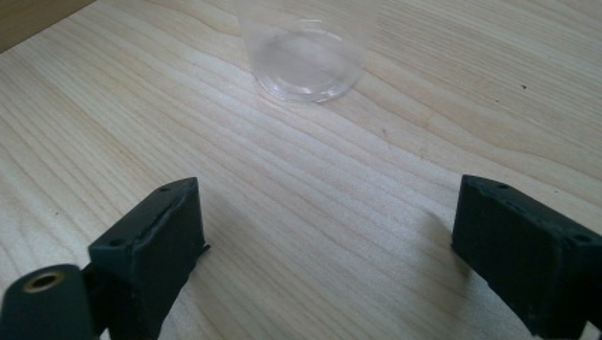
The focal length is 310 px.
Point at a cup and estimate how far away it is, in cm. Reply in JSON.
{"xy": [305, 36], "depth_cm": 13.0}
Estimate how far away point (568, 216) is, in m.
0.104
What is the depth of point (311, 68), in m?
0.128
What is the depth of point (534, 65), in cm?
13.8
